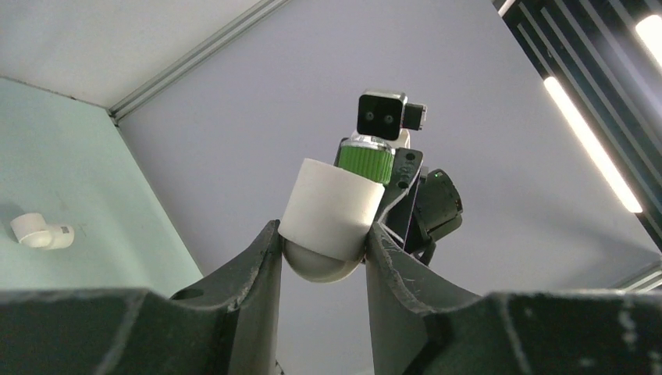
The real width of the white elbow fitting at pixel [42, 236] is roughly 3.7 centimeters.
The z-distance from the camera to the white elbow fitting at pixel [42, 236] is 45.4 centimeters.
